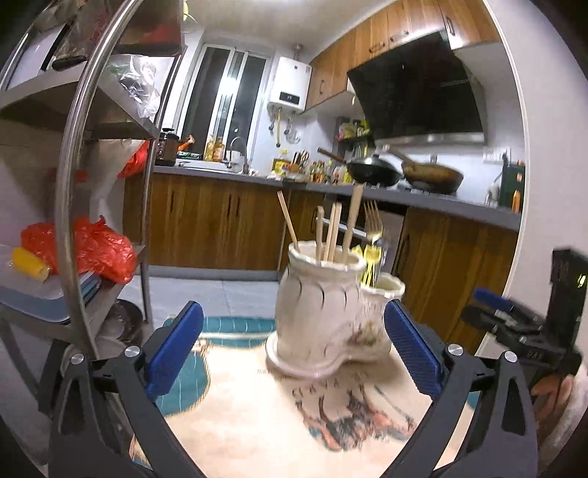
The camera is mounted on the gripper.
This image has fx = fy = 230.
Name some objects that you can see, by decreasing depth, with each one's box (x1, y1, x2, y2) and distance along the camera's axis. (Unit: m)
1. white water heater: [269, 57, 312, 113], 1.810 m
2. black rice cooker: [155, 128, 181, 167], 1.364 m
3. black wok: [318, 148, 402, 187], 1.167 m
4. red plastic bag: [118, 141, 150, 178], 1.017 m
5. black range hood: [348, 32, 485, 145], 0.931 m
6. yellow plastic fork: [362, 244, 382, 288], 0.304 m
7. wooden chopstick: [327, 203, 342, 262], 0.275 m
8. white ceramic utensil holder: [348, 273, 405, 361], 0.253 m
9. white ceramic utensil holder: [266, 241, 366, 378], 0.207 m
10. wooden chopstick: [342, 185, 363, 263], 0.196 m

